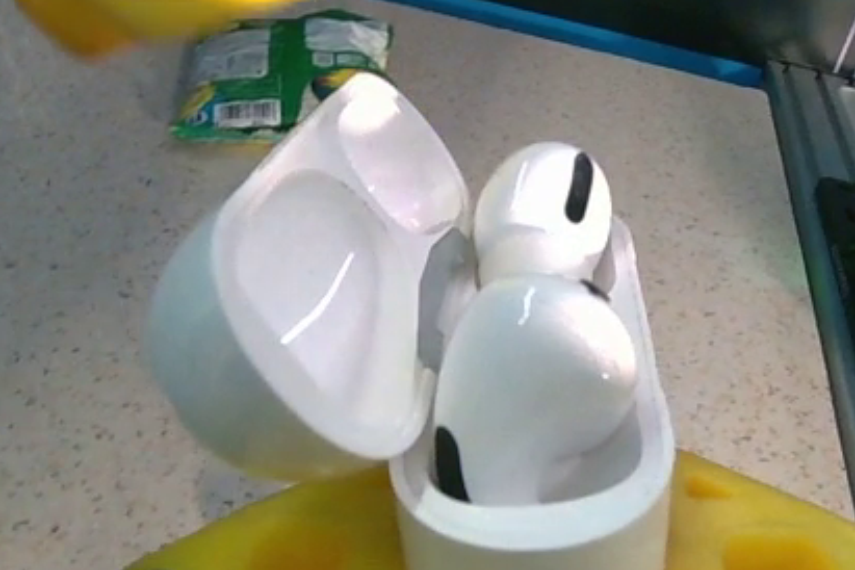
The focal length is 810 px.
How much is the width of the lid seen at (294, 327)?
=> About 2.1cm
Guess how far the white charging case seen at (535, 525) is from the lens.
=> About 5.3cm
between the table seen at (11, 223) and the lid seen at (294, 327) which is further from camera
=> The table
